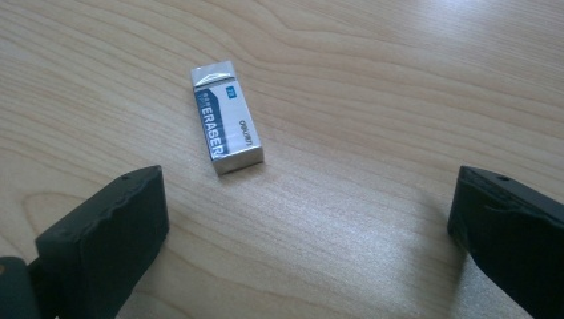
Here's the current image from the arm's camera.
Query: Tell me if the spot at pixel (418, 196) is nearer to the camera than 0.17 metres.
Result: Yes.
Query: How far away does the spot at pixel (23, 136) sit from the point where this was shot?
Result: 0.113 metres.
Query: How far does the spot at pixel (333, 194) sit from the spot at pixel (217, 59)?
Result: 0.081 metres.
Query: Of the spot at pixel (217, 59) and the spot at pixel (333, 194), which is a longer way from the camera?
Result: The spot at pixel (217, 59).
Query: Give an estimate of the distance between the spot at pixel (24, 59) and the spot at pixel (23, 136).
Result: 0.044 metres.
